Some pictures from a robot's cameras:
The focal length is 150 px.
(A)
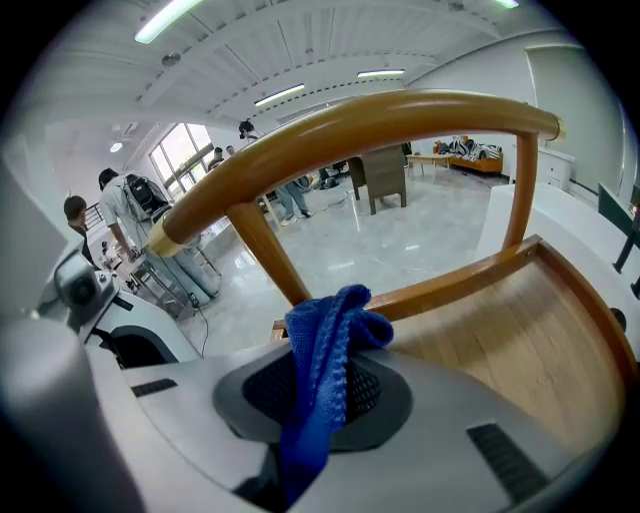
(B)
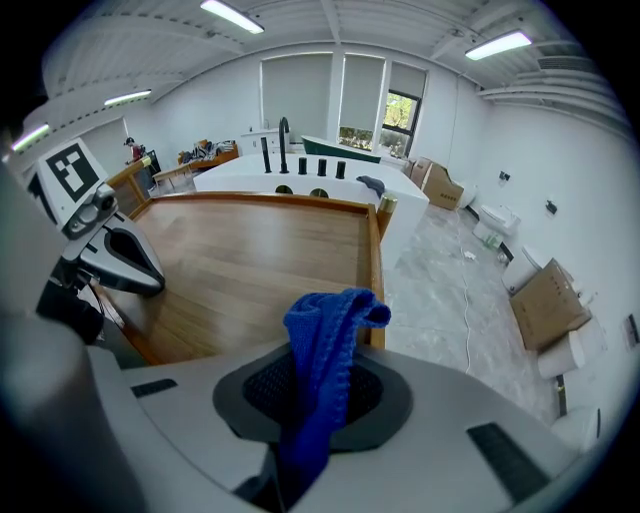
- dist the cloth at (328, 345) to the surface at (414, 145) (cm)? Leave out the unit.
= 405.5
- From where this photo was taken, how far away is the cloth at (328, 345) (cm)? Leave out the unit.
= 7.0
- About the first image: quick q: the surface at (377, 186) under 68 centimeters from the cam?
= nope
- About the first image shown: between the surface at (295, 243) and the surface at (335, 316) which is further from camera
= surface at (295, 243)
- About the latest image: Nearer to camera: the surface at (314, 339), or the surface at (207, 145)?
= surface at (314, 339)
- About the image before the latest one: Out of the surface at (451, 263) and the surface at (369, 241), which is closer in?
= surface at (451, 263)
